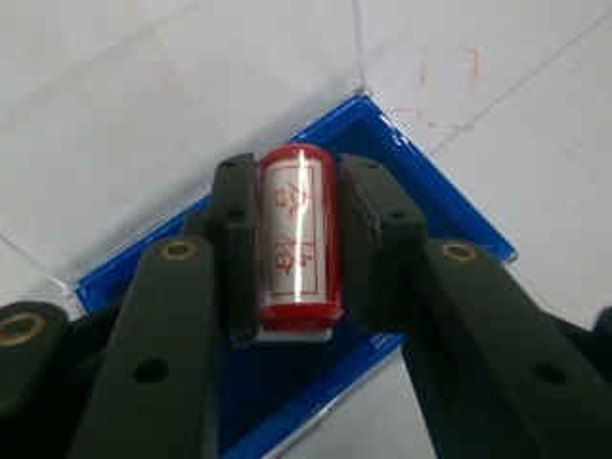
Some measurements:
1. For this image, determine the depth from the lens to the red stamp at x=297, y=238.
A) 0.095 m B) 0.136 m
A
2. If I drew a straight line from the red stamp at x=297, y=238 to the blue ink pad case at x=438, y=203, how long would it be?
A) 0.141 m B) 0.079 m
B
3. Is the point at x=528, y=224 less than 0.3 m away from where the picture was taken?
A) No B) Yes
B
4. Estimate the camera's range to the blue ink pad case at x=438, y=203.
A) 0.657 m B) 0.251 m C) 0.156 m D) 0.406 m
C
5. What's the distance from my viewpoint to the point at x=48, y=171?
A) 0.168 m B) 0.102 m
A
